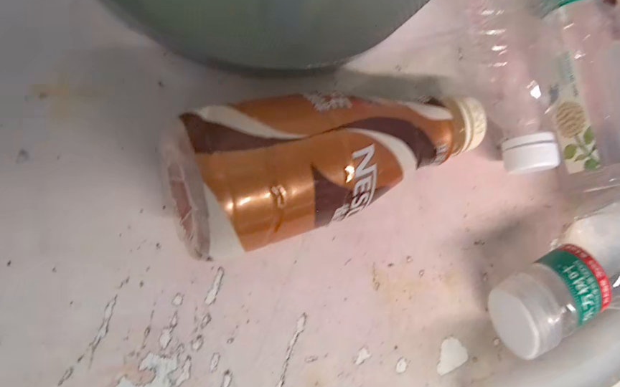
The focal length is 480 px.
> Camera-to-brown bottle seen at (316,168) range? Reply in plain English.
In this image, the depth of the brown bottle seen at (316,168) is roughly 208 mm.
> How much distance separates the camera from the spot at (100,228)? Reply in plain English.
As far as I can tell, the spot at (100,228) is 244 mm from the camera.
> Where along the depth axis is the spot at (371,274), counting from the camera? Reply in plain English.
The spot at (371,274) appears at a camera distance of 270 mm.
> Where along the depth axis is the spot at (552,38), counting from the camera? Reply in plain English.
In camera coordinates, the spot at (552,38) has a depth of 276 mm.
> What's the distance from my viewpoint to the spot at (326,98)? Reply in plain English.
The estimated depth of the spot at (326,98) from the camera is 225 mm.
